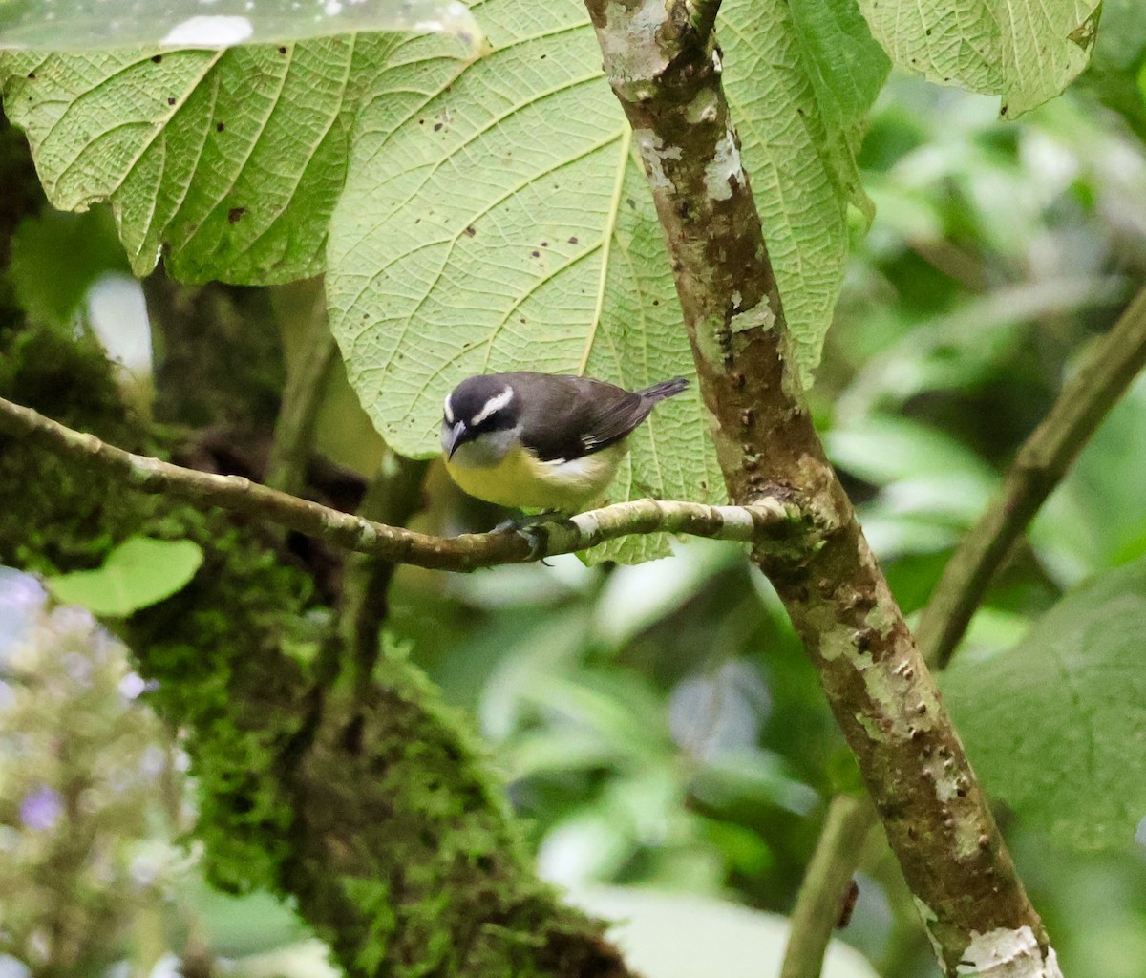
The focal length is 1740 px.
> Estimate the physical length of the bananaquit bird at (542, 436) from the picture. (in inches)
Somewhere around 3.9 in.
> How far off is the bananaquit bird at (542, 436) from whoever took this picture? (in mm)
703 mm, roughly.
